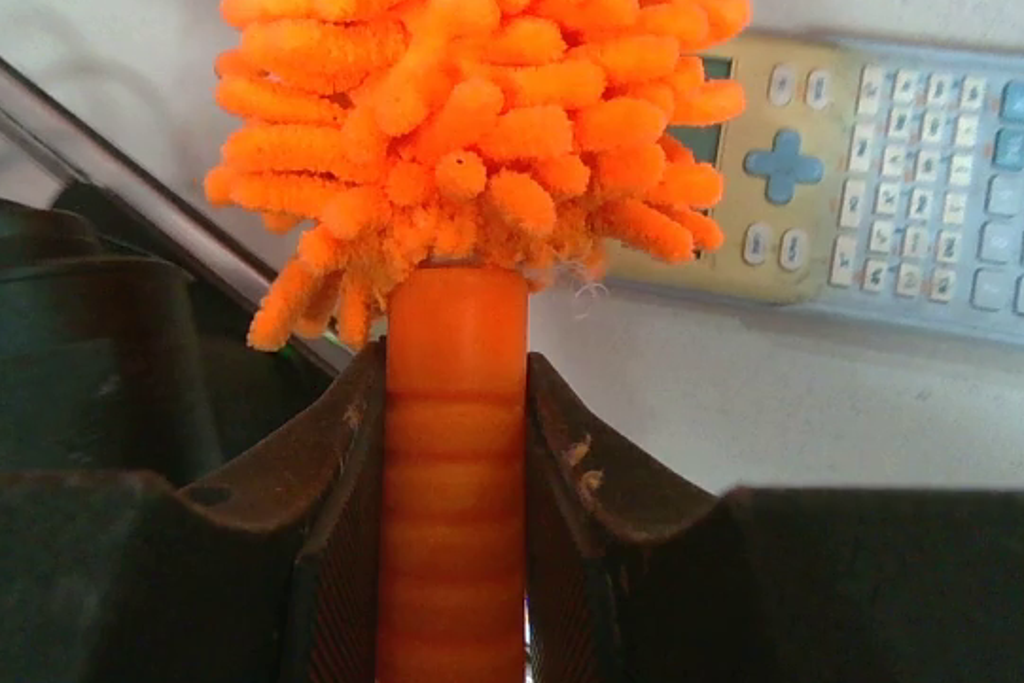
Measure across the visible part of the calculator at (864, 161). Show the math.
Actual size ≈ 7.9 cm
Edges: (841, 315), (883, 42)
Apparent size = √((883 - 841)² + (315 - 42)²) = 276 px
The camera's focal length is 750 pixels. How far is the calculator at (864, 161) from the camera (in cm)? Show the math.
Distance = focal length · actual size / apparent size = 750 · 7.9 / 276 = 21.5 cm
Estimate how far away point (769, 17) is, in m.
0.232
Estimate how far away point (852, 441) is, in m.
0.220
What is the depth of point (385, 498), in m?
0.112
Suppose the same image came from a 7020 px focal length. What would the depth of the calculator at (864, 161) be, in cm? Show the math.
Distance = focal length · actual size / apparent size = 7020 · 7.9 / 276 = 200.9 cm
